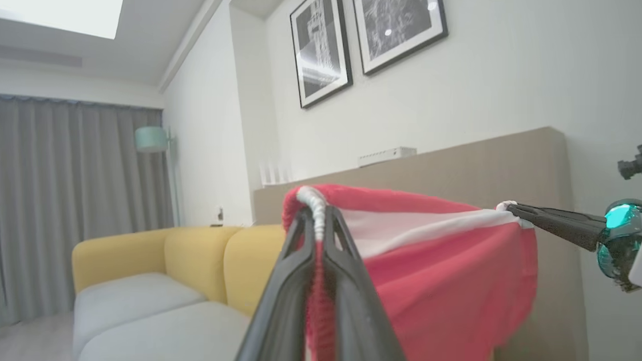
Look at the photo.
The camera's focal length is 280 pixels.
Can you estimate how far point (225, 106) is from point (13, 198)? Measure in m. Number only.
2.25

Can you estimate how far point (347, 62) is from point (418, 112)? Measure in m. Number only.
0.49

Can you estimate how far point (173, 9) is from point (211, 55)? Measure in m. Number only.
0.49

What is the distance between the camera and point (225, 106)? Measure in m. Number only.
1.99

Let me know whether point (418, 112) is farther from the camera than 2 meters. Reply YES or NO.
NO

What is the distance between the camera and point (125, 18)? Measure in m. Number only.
2.18

